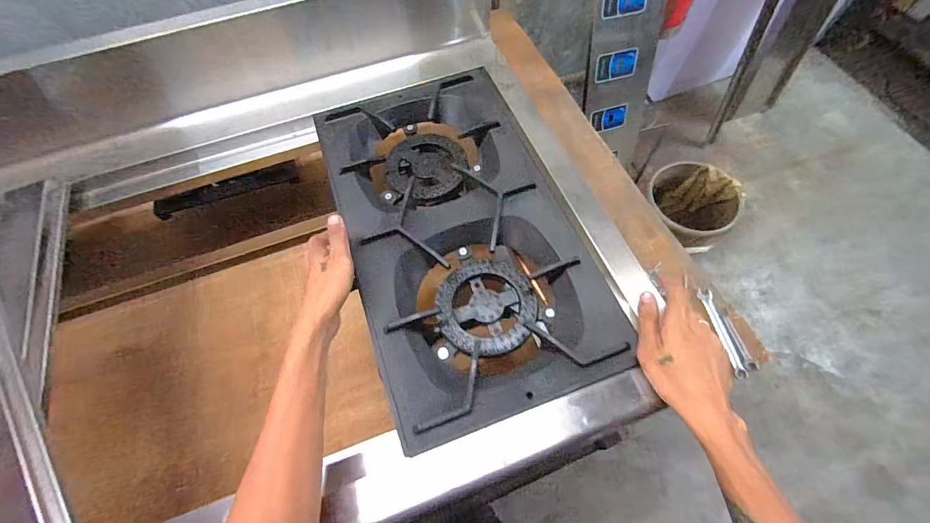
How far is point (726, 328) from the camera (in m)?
0.728
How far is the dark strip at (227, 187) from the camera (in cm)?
92.4
